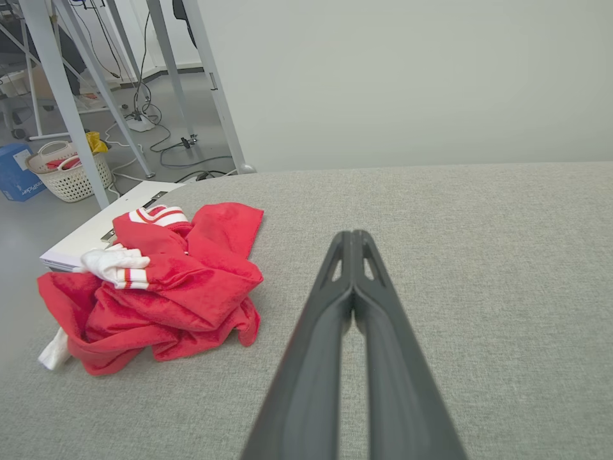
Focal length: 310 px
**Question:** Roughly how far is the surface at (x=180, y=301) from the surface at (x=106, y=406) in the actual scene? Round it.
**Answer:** Just about 9 centimeters.

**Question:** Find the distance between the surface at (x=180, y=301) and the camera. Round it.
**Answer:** I'd estimate 23 centimeters.

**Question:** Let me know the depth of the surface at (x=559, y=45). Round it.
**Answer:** That's 46 centimeters.

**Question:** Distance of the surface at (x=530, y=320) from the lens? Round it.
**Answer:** Around 22 centimeters.

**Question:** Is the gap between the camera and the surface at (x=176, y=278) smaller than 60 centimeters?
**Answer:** Yes.

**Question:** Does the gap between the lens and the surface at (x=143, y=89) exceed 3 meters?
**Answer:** No.

